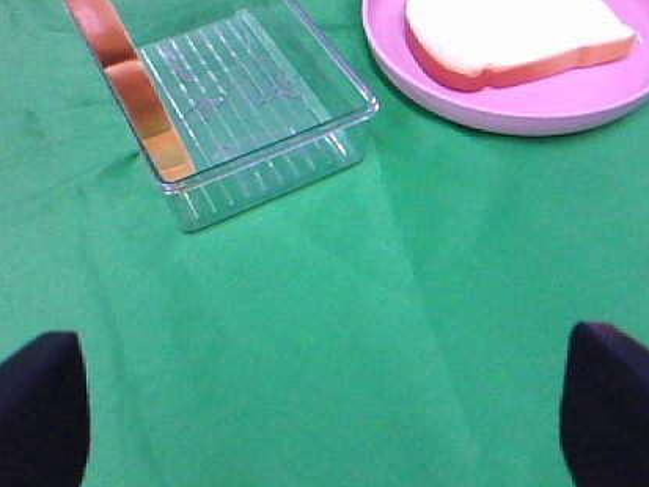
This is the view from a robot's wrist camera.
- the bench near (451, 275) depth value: 17 in.
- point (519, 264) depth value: 17 in.
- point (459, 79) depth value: 19 in.
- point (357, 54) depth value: 21 in.
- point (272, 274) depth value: 17 in.
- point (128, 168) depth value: 19 in.
